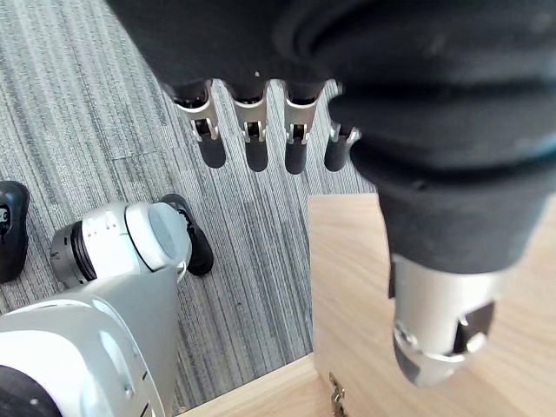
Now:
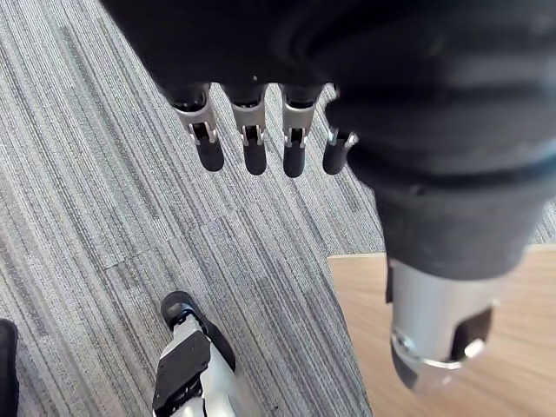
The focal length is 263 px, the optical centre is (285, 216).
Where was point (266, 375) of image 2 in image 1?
[236, 278]
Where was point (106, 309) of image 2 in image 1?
[111, 194]
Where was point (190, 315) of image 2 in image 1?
[182, 215]
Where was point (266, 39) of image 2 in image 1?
on the gripper
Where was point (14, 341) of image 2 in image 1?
[26, 202]
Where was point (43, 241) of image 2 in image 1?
[60, 121]
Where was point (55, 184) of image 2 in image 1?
[75, 70]
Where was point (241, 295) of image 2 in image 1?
[228, 211]
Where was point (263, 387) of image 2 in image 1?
[232, 286]
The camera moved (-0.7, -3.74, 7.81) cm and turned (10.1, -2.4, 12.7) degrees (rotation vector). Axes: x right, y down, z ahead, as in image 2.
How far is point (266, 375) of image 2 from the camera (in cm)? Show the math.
Same point in image 1: (236, 278)
Lens distortion: small
Without the rotation = (236, 278) rotated by (-10.1, 2.4, -12.7) degrees = (265, 338)
Disparity in y = 338 - 375 = -37 px
Pixels from centre = 338 - 216 = 122 px
Depth = (focal length · move down - pixels from centre · move ahead) / disparity = (263 · (-3.74) - 122 · 7.81) / (-37) = (-983.62 - 952.82) / (-37) = -1936.44 / (-37) = 52.3 cm
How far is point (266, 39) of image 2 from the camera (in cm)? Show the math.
Same point in image 1: it moves with the camera, so can't triangulate
Depth ≈ 4.9 cm
